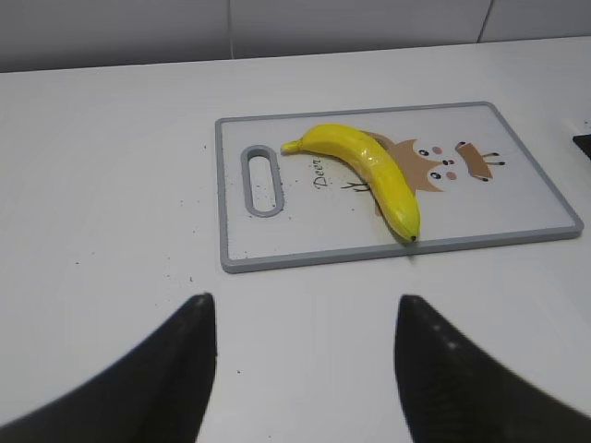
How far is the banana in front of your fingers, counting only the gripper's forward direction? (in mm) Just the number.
339
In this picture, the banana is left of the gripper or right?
right
